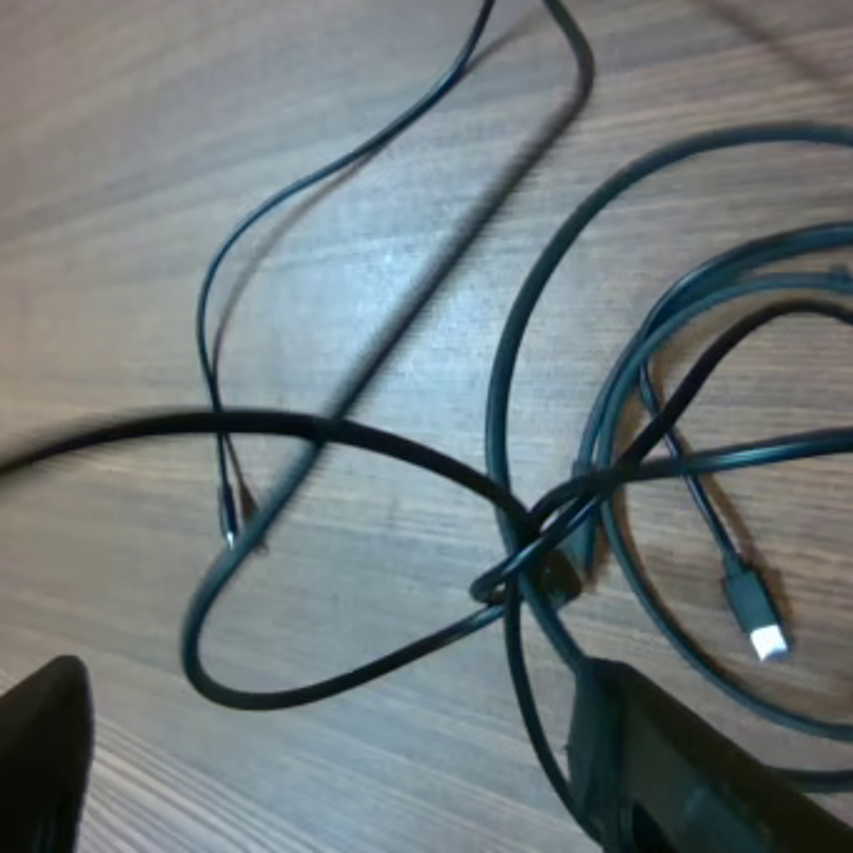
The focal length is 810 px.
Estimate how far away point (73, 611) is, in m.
0.425
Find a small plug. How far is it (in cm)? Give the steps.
Position in the image: (749, 599)
Edge pixels: (738, 574), (776, 659)
Size in pixels = sqrt((776 - 738)^2 + (659 - 574)^2) = 93 px
True size ≈ 2.3 cm
Distance = focal length * true size / size in pixels = 810 * 2.3 / 93 = 20.0 cm
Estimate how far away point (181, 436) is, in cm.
37.5
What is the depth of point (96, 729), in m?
0.408
